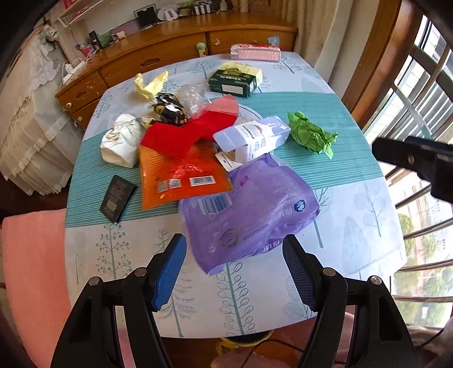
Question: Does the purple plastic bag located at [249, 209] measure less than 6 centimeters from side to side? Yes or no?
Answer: no

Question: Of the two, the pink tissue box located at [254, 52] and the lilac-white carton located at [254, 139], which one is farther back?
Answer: the pink tissue box

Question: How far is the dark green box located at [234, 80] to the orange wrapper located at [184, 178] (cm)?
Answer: 23.5 centimeters

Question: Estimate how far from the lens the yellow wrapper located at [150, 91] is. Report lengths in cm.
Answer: 30.8 centimeters

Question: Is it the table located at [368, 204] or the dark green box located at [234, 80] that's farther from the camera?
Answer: the dark green box

